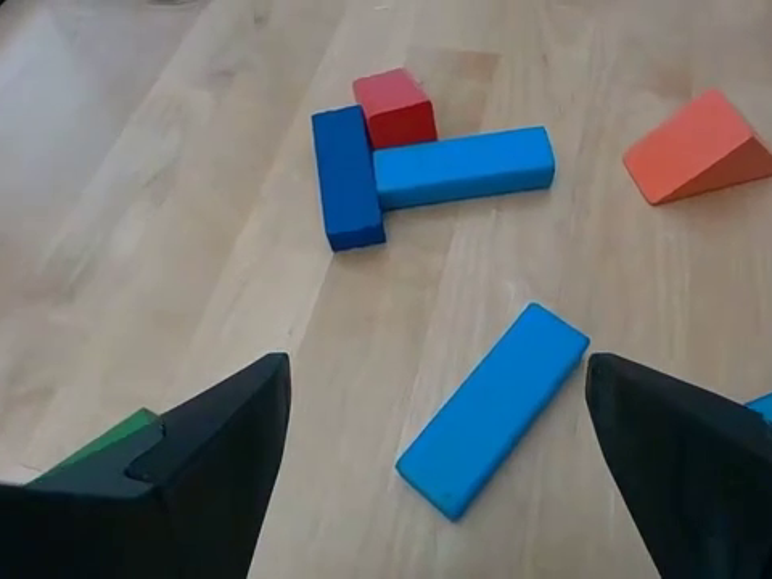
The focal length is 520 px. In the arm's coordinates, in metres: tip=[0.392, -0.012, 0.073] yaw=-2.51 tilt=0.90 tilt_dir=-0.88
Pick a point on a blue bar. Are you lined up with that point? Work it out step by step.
Blue bar: pixel (497, 412)
Spot straight below the gripper: (436, 462)
Gap right in the picture ≈ 0.021 m
Gap up in the picture ≈ 0.015 m
Picture right, in the arm's axes = (cos(yaw), sin(yaw)) = (cos(-2.51), sin(-2.51)) = (-0.807, -0.590)
Picture up, in the arm's axes = (-sin(yaw), cos(yaw)) = (0.590, -0.807)
Move = gap right × picture right + gap up × picture up = 0.021 × (-0.807, -0.590) + 0.015 × (0.590, -0.807) = (-0.008, -0.024) m
New position = tip + move = (0.392, -0.012) + (-0.008, -0.024) = (0.384, -0.036) m
Distance to move = √((-0.008)² + (-0.024)²) = 0.025 m
Lined up (within 0.02 m)? 0.025 ≥ 0.02, so no
